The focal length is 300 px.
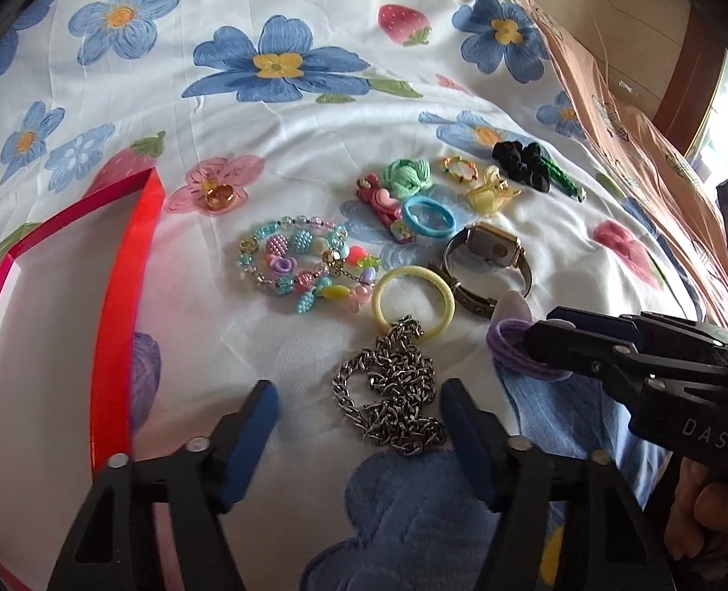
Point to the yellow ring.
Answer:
(413, 300)

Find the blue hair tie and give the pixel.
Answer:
(428, 216)

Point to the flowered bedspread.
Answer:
(307, 134)

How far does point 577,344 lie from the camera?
101 mm

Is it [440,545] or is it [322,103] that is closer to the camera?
[440,545]

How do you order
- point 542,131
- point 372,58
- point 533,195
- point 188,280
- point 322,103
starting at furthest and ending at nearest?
point 542,131 → point 372,58 → point 322,103 → point 533,195 → point 188,280

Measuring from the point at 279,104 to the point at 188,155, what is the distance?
0.13m

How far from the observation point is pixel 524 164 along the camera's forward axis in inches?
10.17

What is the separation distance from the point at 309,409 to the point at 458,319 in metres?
0.09

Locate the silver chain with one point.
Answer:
[392, 402]

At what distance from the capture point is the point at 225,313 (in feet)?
0.46

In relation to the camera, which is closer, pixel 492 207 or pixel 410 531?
pixel 410 531

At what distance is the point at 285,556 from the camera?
2.98 inches

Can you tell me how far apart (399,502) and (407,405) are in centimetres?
4.0

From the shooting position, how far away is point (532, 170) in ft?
0.78

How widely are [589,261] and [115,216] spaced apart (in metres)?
0.38

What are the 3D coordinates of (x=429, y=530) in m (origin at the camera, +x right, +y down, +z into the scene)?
(0.023, 0.080, 0.079)

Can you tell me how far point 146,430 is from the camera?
9.6 cm

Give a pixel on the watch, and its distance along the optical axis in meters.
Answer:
[492,256], 0.185 meters

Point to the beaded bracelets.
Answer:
(301, 264)

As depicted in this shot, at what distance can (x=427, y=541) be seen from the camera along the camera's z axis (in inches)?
2.98

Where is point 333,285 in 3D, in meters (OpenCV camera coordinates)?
(-0.015, -0.005, 0.153)

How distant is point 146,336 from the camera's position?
0.13m
